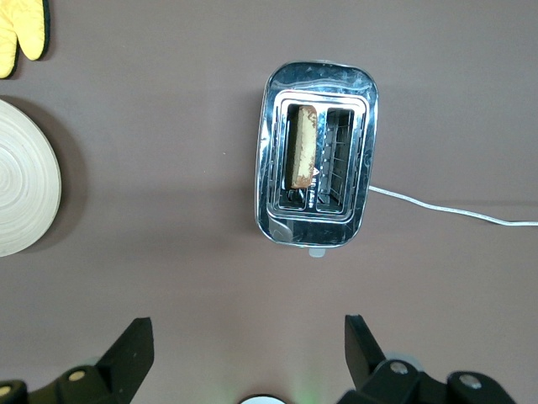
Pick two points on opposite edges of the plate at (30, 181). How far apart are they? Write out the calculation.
Physical size ≈ 23.3 cm
Edge pixels: (30, 119), (30, 244)
Apparent size = 244 - 119 = 125 px
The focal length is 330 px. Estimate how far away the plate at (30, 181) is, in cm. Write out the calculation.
Depth = focal length × physical size / apparent size = 330 × 23.3 / 125 = 61.5 cm
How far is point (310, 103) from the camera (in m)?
0.419
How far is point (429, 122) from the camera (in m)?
0.600
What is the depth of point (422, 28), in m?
0.572
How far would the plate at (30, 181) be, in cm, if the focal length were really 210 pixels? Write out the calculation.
Depth = focal length × physical size / apparent size = 210 × 23.3 / 125 = 39.1 cm
